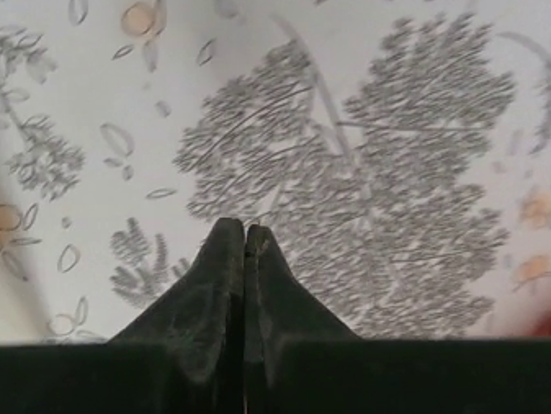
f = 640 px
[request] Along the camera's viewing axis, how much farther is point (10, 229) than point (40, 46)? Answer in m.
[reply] 0.023 metres
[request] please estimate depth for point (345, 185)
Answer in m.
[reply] 0.199 metres
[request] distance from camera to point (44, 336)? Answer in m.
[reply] 0.190 metres
